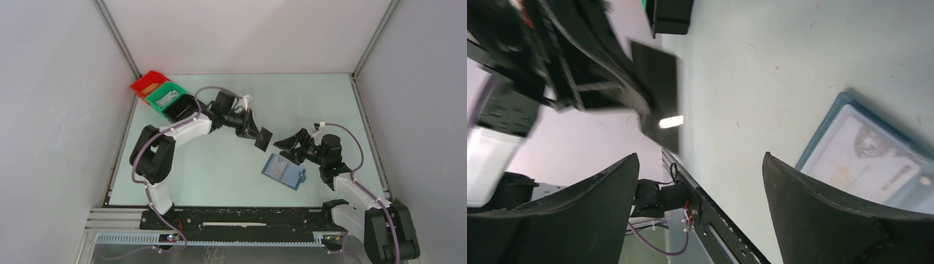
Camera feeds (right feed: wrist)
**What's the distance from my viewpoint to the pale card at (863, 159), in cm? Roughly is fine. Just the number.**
17

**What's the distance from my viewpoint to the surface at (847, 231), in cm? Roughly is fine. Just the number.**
6

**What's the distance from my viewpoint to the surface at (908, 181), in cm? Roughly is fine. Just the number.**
15

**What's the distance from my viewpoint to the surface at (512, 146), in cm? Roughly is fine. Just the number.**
32

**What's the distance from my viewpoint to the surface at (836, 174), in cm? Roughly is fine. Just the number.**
19

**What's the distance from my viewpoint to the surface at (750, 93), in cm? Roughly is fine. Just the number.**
32

